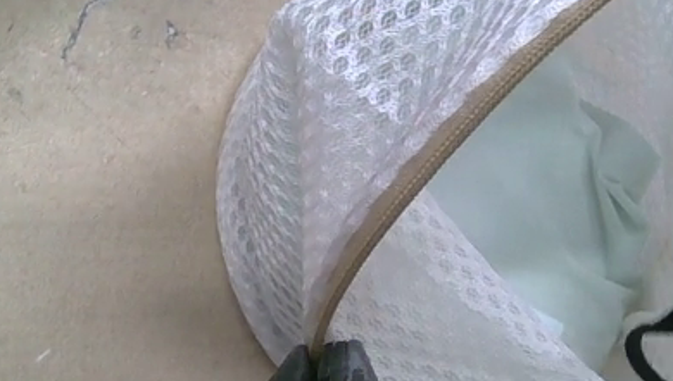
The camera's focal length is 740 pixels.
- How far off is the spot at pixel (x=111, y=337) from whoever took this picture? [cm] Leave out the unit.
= 20.2
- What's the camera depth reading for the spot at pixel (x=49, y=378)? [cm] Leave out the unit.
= 19.3
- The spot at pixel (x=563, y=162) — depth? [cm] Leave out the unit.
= 24.7
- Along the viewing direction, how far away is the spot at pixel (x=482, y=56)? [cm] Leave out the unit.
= 13.4
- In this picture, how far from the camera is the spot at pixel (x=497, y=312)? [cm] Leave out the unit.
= 15.8
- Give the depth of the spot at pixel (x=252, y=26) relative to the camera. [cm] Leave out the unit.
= 24.1
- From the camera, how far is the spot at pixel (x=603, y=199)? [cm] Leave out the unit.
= 25.2
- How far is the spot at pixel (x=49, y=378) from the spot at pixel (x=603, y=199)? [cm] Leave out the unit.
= 18.3
